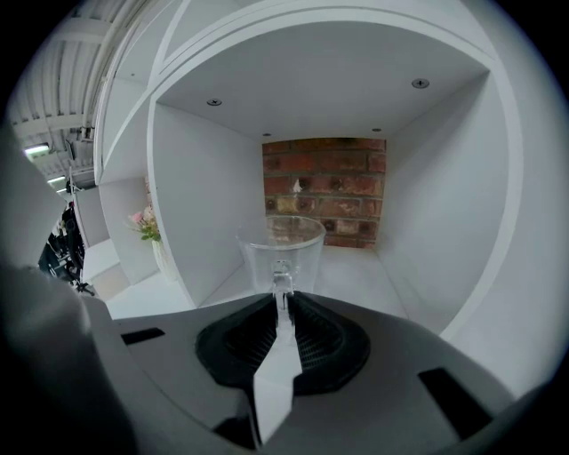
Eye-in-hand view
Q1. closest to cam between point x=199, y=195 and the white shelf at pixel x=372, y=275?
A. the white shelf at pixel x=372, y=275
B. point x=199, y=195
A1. B

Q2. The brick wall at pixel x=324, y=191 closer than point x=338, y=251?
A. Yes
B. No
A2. B

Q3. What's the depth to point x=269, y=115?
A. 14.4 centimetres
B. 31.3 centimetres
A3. A

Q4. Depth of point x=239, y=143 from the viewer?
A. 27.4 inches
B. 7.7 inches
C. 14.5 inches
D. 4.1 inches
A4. B

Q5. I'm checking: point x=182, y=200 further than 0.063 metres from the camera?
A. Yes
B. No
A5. A

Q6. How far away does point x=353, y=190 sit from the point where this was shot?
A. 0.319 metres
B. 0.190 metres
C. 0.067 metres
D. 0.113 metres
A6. A

